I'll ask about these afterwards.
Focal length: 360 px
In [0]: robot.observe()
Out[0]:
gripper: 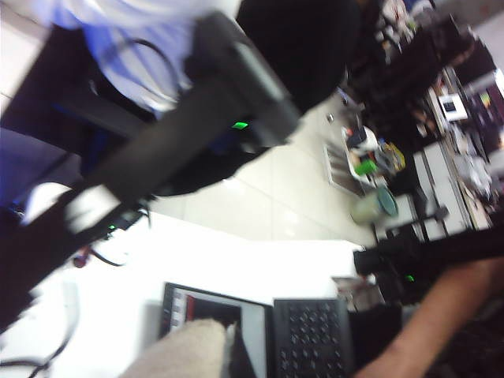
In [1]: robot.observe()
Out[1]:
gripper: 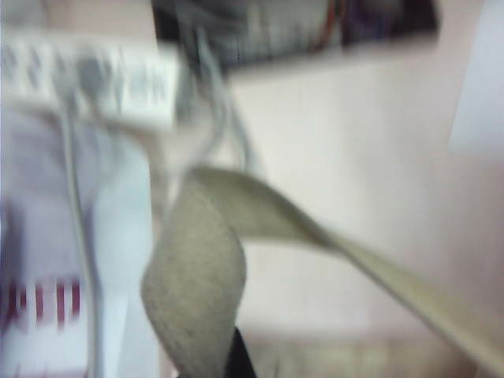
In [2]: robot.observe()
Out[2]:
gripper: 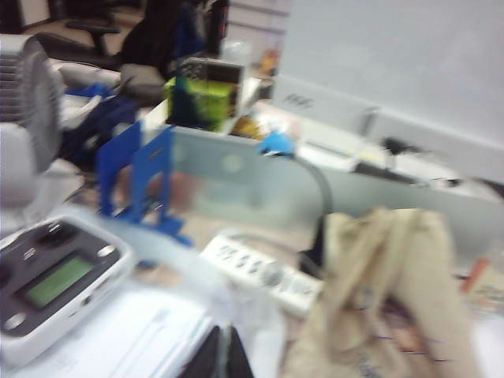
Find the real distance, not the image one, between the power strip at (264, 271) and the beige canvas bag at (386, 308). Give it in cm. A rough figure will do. About 19 cm apart.
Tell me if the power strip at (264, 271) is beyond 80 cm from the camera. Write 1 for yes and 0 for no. 0
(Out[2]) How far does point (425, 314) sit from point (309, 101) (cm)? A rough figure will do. The distance is about 47 cm.
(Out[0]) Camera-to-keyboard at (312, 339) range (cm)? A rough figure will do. Somewhere near 54 cm.
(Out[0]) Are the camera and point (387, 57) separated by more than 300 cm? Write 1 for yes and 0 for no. 0
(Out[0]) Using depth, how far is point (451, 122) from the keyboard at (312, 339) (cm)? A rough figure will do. Approximately 133 cm.
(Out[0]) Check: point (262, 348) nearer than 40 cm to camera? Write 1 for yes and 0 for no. 0
